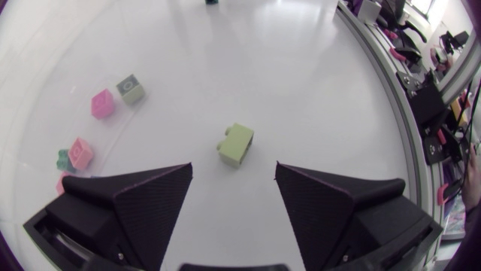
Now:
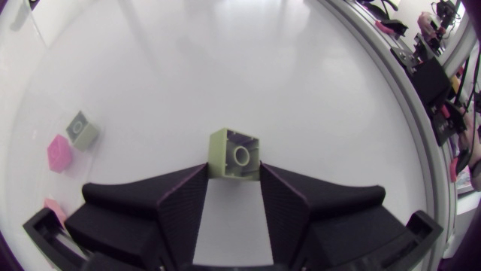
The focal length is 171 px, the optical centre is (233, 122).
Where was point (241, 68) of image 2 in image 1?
[269, 68]
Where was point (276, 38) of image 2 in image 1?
[302, 50]
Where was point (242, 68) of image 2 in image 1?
[270, 68]
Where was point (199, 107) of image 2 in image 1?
[232, 90]
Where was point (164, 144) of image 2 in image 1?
[199, 112]
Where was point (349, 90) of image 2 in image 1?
[354, 102]
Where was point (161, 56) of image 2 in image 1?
[206, 47]
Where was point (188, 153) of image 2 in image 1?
[217, 121]
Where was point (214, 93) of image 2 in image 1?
[245, 83]
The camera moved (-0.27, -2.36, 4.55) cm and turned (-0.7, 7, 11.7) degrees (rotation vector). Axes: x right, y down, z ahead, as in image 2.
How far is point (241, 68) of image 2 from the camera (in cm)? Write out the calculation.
Match in image 1: (269, 68)
Lens distortion: small
Corrected for the turn = (269, 68) rotated by (0.7, -7, -11.7) degrees = (236, 62)
Disparity in y = 62 - 68 = -6 px, too small to triangulate
Depth by eye: about 17.7 cm
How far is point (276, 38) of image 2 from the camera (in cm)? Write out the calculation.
Match in image 1: (302, 50)
Lens distortion: too large to triangulate
Depth by eye: about 20.3 cm
